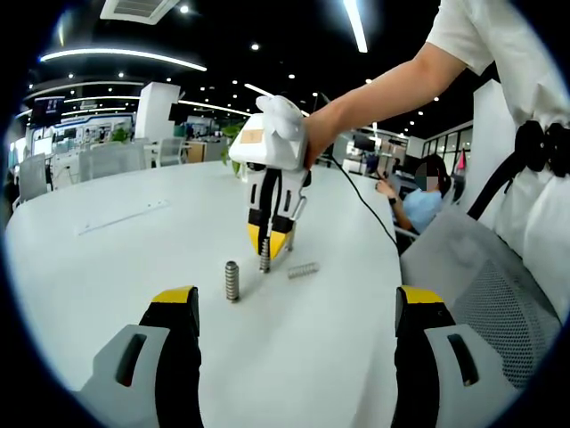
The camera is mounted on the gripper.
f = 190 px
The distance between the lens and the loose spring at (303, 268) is 286mm.
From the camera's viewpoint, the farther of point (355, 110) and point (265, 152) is point (355, 110).
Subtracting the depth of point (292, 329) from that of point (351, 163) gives 4304mm.
